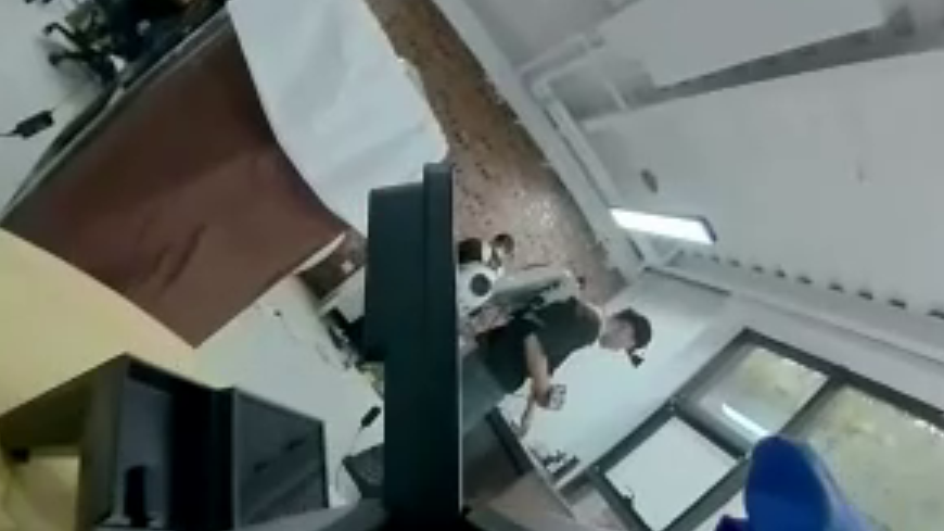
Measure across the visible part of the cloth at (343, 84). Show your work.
Physical size ≈ 22.4 cm
Edges: (273, 129), (394, 52)
Apparent size = √((394 − 273)² + (129 − 52)²) = 143 px
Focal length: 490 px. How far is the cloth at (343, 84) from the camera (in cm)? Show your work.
Depth = focal length × physical size / apparent size = 490 × 22.4 / 143 = 76.8 cm
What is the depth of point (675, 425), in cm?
335.8
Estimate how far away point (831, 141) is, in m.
2.04
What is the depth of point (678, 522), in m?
2.62
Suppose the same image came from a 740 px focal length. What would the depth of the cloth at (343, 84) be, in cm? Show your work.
Depth = focal length × physical size / apparent size = 740 × 22.4 / 143 = 115.9 cm
